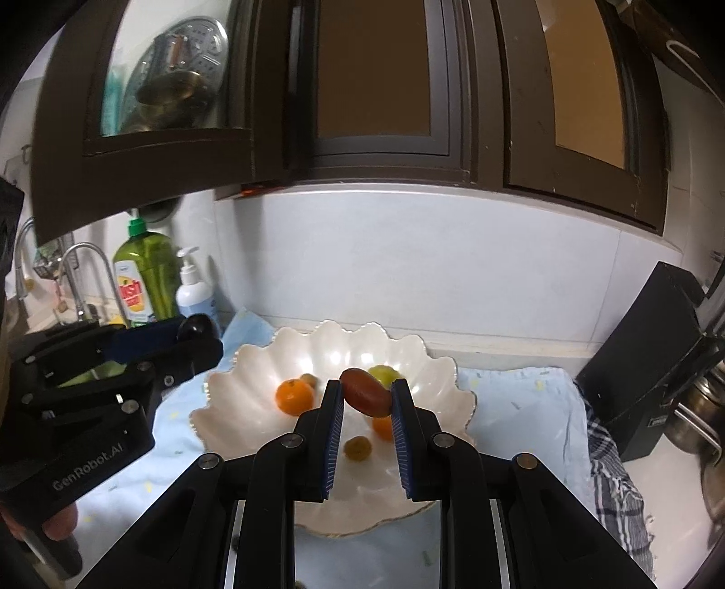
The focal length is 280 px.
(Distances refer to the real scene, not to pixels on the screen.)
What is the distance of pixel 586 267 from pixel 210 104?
22.83 inches

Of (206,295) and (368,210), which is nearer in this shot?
(368,210)

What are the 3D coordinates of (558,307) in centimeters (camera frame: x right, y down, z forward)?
(27.4, -0.6, 33.3)

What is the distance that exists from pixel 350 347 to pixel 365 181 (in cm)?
23.1

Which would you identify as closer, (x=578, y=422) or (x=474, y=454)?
(x=474, y=454)

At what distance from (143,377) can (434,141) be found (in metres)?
0.485

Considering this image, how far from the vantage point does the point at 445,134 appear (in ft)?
1.264

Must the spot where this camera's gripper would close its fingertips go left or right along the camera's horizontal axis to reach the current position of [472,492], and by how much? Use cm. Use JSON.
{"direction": "right", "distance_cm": 2.5}

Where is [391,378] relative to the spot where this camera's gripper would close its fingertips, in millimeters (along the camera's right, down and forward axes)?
(28, 40, 186)

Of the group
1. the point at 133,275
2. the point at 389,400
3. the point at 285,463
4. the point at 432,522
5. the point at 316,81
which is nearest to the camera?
the point at 285,463

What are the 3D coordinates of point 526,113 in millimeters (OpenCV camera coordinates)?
(227, -282, 272)

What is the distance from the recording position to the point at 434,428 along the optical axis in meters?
0.087

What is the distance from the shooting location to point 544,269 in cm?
31.5

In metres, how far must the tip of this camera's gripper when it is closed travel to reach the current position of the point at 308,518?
0.135

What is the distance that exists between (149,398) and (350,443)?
8.51 inches

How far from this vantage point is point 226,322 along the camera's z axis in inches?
17.24

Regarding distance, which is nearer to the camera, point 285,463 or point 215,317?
point 285,463

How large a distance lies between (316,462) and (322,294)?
0.334 metres

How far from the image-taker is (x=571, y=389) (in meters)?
0.292

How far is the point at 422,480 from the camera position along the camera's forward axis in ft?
0.211

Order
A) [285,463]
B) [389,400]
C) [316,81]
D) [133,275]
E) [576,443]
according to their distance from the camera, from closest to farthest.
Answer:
1. [285,463]
2. [389,400]
3. [576,443]
4. [133,275]
5. [316,81]

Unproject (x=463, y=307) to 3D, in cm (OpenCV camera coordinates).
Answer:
(13.1, -0.5, 36.4)

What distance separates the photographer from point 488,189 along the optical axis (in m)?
0.343

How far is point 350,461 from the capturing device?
25.8 centimetres

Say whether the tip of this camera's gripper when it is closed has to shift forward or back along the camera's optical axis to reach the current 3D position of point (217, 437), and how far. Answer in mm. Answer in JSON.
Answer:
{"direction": "forward", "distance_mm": 102}

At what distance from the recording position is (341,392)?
11.4 centimetres

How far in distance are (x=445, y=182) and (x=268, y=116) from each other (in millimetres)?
270
